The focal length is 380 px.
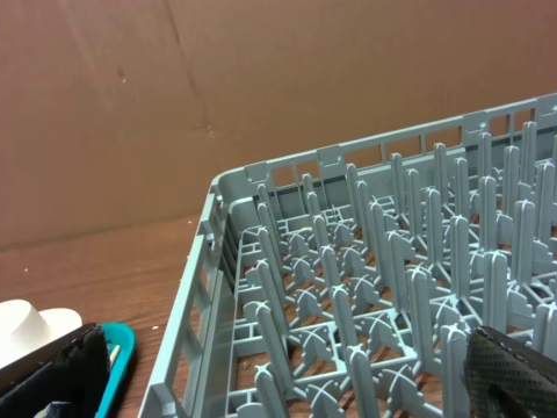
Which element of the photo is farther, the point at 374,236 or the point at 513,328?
the point at 374,236

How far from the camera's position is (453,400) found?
0.685ft

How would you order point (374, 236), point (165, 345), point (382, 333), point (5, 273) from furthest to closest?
1. point (5, 273)
2. point (374, 236)
3. point (382, 333)
4. point (165, 345)

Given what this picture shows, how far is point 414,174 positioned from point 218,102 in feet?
1.026

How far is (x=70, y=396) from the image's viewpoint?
8.1cm

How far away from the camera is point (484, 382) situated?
0.086 metres

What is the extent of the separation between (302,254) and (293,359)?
0.495 feet

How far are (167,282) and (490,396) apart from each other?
443 millimetres

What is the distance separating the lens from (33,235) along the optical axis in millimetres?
690

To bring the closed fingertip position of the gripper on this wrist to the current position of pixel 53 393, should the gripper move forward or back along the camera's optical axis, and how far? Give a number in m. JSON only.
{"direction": "back", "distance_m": 0.019}

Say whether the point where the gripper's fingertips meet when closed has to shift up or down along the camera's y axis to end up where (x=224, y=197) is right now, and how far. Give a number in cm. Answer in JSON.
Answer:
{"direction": "up", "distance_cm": 4.8}

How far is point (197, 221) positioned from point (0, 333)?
33.6 centimetres

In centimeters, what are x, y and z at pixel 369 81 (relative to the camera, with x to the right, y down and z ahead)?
(13.4, -18.7, 54.9)

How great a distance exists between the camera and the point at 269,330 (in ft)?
0.825

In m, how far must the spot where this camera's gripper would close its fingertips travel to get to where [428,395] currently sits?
0.217

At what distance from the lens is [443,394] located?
0.703 feet

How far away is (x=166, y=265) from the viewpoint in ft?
1.713

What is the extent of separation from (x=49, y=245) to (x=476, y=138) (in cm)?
70.9

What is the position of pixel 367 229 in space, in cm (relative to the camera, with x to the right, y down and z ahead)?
(10.3, 2.3, 43.3)

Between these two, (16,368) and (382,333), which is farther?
(382,333)

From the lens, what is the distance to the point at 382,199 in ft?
1.567

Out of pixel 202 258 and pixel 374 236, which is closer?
pixel 202 258

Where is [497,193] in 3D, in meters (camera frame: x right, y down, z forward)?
(0.260, -0.019, 0.440)

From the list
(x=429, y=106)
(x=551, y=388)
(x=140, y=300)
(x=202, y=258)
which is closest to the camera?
(x=551, y=388)

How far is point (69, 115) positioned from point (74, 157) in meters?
0.069

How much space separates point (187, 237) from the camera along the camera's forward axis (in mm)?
579

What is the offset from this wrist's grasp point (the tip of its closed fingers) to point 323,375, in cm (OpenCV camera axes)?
(3.1, 8.6, 17.7)
